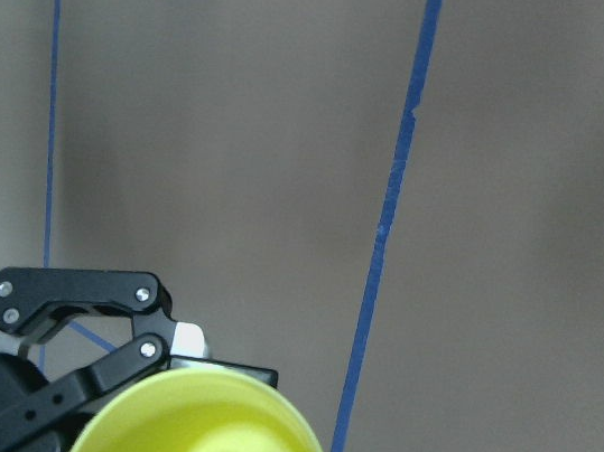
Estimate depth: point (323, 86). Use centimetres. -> 36.2 cm
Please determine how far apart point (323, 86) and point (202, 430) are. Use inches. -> 10.0 in
